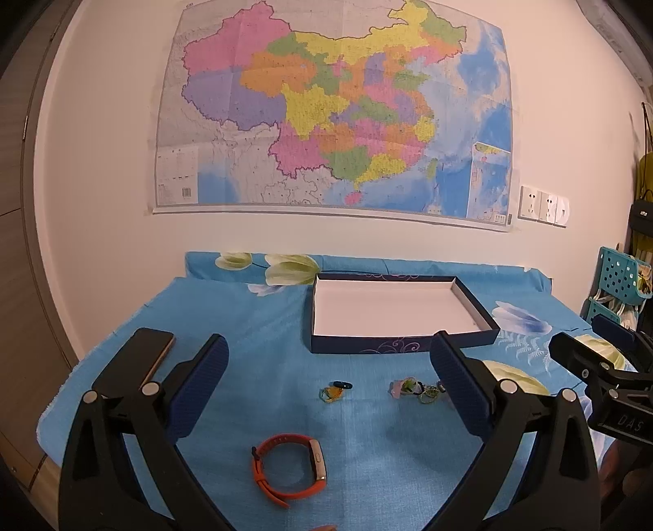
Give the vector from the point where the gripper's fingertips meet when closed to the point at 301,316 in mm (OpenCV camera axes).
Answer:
(-44, 52, 275)

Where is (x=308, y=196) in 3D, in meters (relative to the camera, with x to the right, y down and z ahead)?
(-0.042, -0.143, 0.524)

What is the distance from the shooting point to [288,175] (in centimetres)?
50.8

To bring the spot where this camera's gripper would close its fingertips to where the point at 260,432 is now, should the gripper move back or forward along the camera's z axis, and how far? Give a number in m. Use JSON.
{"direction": "forward", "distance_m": 0.069}

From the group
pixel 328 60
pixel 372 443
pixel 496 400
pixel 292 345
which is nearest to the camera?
pixel 496 400

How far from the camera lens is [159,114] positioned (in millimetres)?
444

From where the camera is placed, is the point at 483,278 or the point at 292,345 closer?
the point at 292,345

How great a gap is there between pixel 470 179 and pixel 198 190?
2.106 feet

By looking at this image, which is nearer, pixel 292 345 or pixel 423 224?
pixel 292 345

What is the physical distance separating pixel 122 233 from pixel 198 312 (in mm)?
445

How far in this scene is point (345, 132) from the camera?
18.67 inches

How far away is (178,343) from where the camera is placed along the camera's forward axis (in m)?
0.304

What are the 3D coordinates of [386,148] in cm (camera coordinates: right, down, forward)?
(12.3, -24.4, 48.4)

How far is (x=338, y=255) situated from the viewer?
0.566 meters

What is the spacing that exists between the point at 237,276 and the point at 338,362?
1.109 feet

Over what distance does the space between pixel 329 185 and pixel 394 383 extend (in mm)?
401

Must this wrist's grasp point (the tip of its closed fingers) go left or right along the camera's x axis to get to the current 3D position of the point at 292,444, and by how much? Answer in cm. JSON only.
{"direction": "left", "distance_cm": 3.4}

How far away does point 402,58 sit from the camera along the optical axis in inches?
16.04

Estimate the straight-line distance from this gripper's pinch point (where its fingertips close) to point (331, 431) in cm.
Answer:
15.3

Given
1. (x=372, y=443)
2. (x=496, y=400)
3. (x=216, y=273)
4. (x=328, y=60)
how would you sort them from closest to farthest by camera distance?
(x=496, y=400), (x=372, y=443), (x=328, y=60), (x=216, y=273)

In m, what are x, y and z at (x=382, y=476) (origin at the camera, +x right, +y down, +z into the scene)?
(0.047, 0.188, 0.159)

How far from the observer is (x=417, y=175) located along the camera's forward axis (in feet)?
1.651

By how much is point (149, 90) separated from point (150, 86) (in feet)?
0.034

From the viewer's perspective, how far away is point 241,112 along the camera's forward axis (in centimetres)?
45.8

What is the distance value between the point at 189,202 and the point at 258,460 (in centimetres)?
55.5

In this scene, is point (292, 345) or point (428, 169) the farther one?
point (428, 169)

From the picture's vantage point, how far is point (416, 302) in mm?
458
